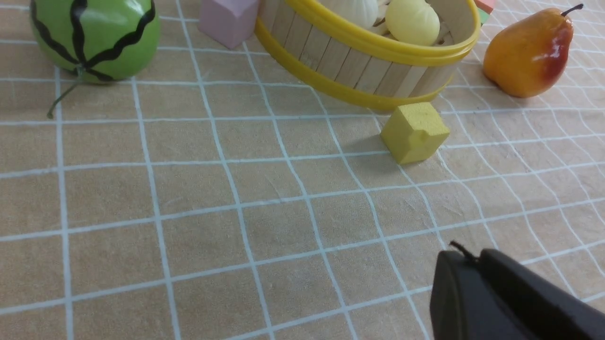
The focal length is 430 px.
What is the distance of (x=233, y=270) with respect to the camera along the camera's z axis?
9.79 inches

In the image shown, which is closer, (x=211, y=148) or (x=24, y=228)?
(x=24, y=228)

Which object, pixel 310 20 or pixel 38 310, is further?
pixel 310 20

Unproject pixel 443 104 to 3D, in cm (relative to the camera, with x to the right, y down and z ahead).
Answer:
(13.6, -7.0, 42.1)

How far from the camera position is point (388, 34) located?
0.41 meters

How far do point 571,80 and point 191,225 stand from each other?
52.3cm

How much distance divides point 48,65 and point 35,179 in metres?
0.10

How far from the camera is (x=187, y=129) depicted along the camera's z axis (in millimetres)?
299

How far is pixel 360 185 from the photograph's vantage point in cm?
32.0

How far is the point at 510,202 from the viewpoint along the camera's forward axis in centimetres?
36.6

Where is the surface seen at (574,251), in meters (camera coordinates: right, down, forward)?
(0.225, 0.064, 0.358)

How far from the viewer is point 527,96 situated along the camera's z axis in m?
0.46

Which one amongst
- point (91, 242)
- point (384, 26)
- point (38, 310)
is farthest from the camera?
point (384, 26)

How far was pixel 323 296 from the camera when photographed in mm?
257

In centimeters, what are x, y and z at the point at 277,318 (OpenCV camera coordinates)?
(-1.5, 8.0, 24.0)

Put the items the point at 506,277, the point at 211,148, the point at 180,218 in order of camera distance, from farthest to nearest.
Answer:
the point at 211,148, the point at 180,218, the point at 506,277

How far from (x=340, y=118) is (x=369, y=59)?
0.05 m

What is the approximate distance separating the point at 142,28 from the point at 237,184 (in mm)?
113

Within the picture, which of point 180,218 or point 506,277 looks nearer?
point 506,277

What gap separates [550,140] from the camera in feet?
1.47

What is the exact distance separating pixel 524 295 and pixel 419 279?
201 mm

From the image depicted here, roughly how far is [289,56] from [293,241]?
171 millimetres

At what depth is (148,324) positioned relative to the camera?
21.7 cm
